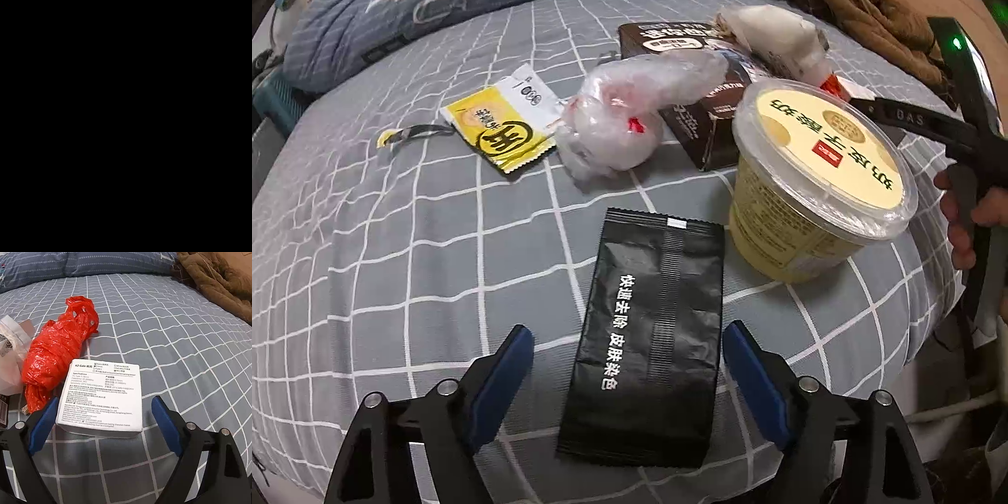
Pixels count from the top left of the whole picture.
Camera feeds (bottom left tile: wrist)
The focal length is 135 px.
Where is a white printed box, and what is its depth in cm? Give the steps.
Position in the image: (101, 395)
Endpoints: (61, 394), (142, 402)
Span in the image = √((142 - 61)² + (402 - 394)²) = 81 px
Real span ≈ 7.1 cm
Distance = focal length × real span / span in the image = 135 × 7.1 / 81 = 11.8 cm
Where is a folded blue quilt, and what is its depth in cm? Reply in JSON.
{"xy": [38, 260], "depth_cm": 43.1}
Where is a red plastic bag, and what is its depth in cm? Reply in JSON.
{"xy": [60, 352], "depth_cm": 13.4}
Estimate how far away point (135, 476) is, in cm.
9.4
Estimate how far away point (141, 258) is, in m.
0.517
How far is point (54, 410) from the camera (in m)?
0.099
